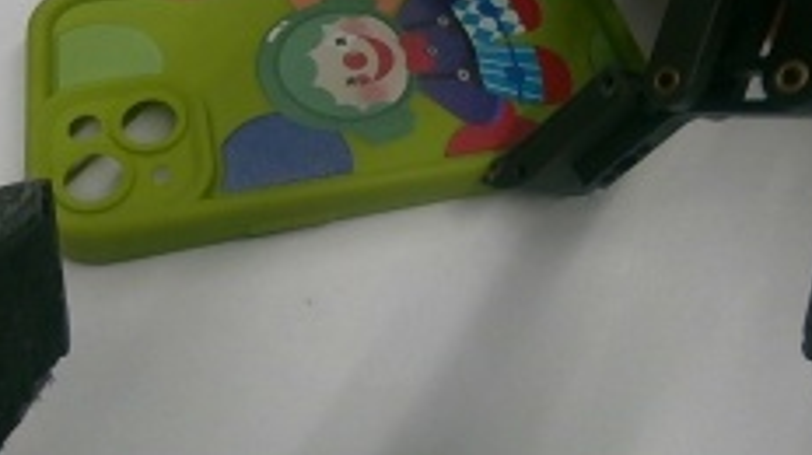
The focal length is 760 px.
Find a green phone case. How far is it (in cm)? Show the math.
Location: (267, 96)
Edge pixels: (29, 135), (621, 25)
Size in pixels = √((621 − 29)² + (135 − 25)²) = 602 px
Actual size ≈ 14.7 cm
Distance = focal length × actual size / size in pixels = 760 × 14.7 / 602 = 18.6 cm
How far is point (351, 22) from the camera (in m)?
0.20
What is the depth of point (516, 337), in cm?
16.4
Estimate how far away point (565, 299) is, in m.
0.17
